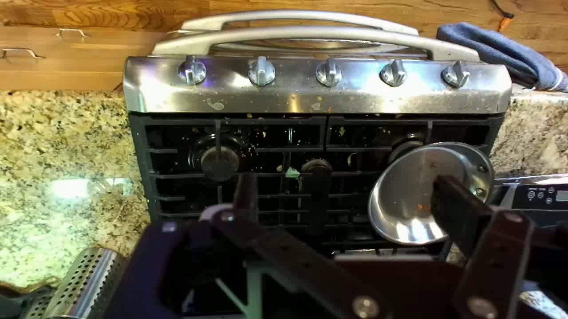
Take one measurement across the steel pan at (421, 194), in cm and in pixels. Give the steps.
Real span ≈ 27.0 cm
Edge pixels: (380, 234), (475, 149)
Span in the image = √((475 - 380)² + (234 - 149)²) = 127 px
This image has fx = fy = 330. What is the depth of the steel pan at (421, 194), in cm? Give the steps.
Distance from the camera = focal length · real span / span in the image = 330 · 27.0 / 127 = 70.2 cm
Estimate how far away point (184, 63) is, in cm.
59.0
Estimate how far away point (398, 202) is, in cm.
75.5
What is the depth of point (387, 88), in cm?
63.0
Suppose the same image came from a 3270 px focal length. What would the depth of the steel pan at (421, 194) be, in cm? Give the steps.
Distance from the camera = focal length · real span / span in the image = 3270 · 27.0 / 127 = 695.2 cm
